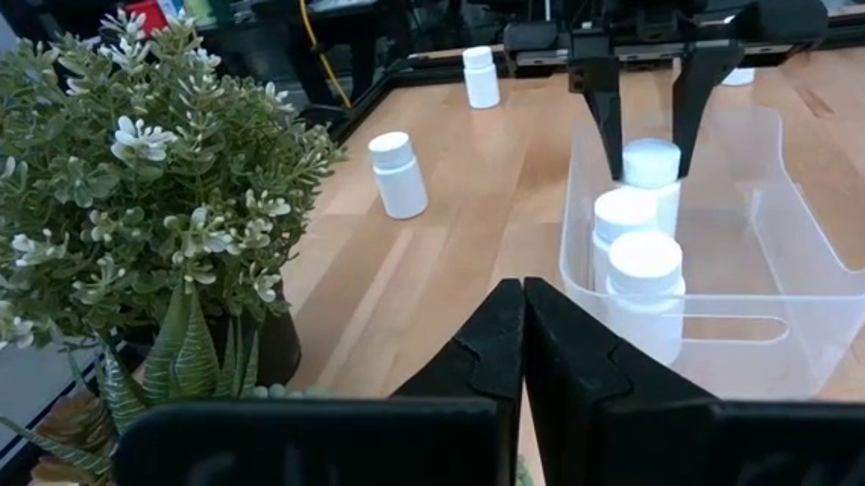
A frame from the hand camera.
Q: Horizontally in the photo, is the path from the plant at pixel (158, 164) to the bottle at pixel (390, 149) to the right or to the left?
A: Right.
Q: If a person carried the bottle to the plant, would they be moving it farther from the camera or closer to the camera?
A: Closer.
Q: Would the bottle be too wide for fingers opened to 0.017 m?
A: Yes.
